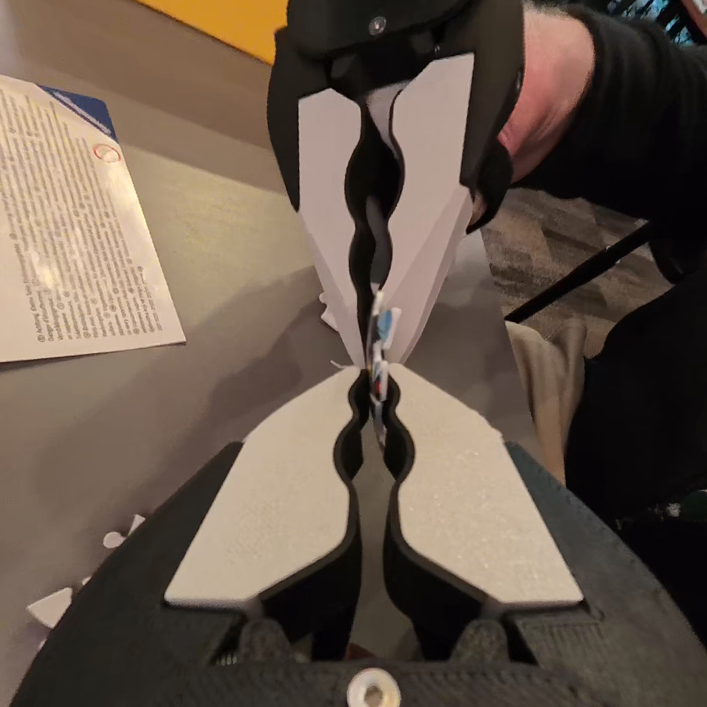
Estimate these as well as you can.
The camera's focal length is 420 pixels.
The distance between the lens and the table at column 37, row 445 is 164mm.
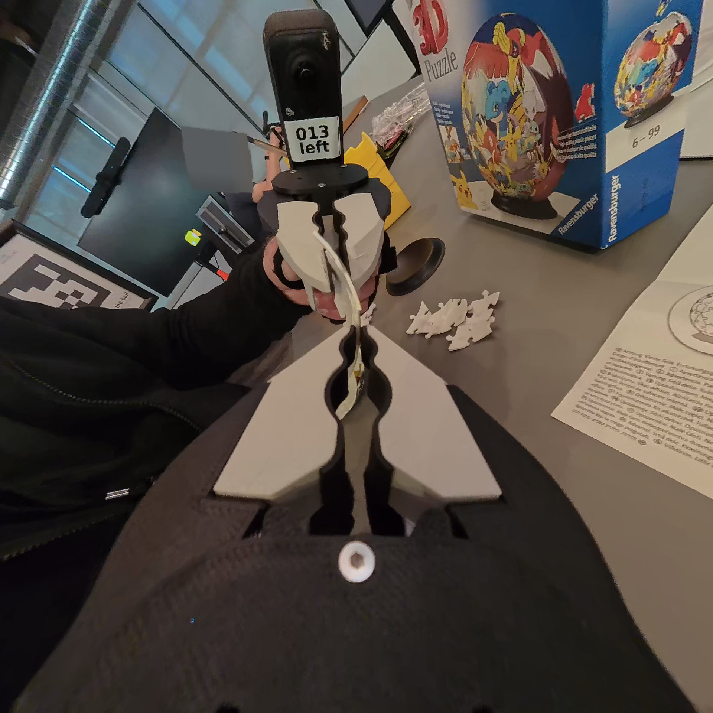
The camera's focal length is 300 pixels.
The distance between the lens and the blue puzzle box at column 559, row 116 is 181mm.
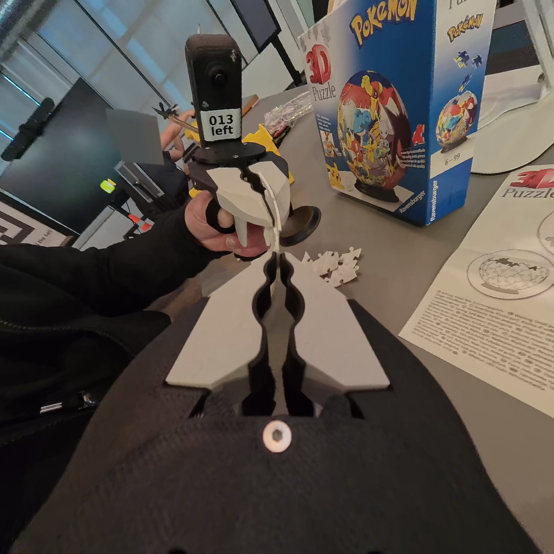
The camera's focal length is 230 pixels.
The distance between the lens and the spot at column 540, row 50 is 215mm.
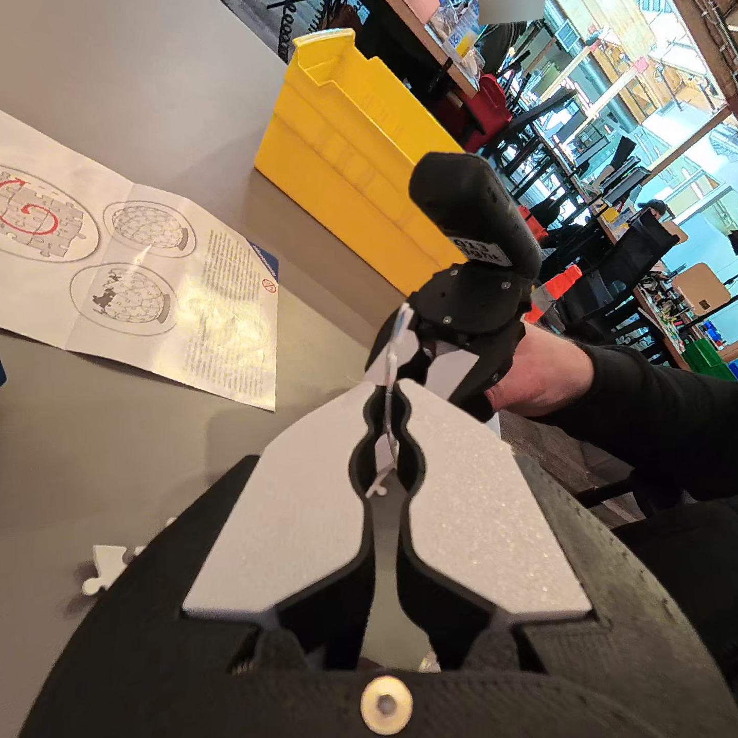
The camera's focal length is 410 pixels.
The distance between the lens and the grey table at column 56, row 459 is 172mm.
